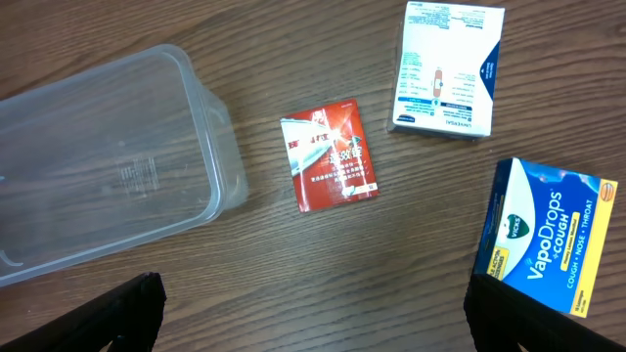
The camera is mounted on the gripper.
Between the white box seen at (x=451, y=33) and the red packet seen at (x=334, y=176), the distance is 15 centimetres.
